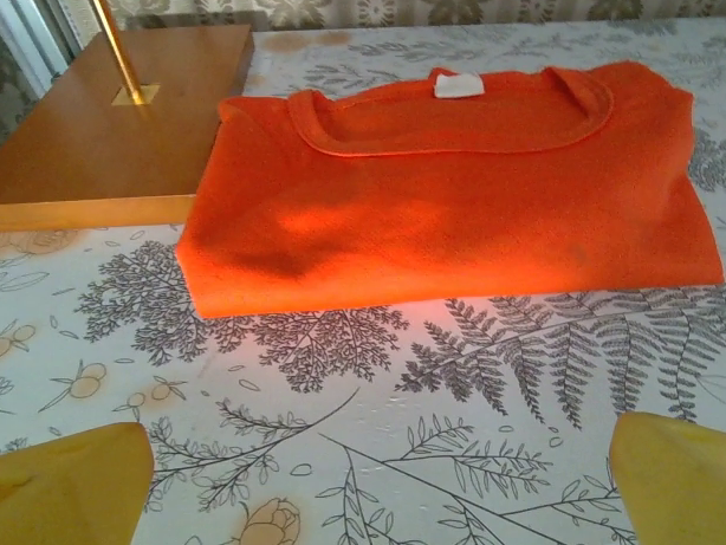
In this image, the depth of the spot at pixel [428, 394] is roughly 170 millimeters.
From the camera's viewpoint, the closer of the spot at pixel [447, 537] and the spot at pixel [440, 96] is the spot at pixel [447, 537].
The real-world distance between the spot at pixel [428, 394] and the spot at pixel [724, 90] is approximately 313 millimeters.
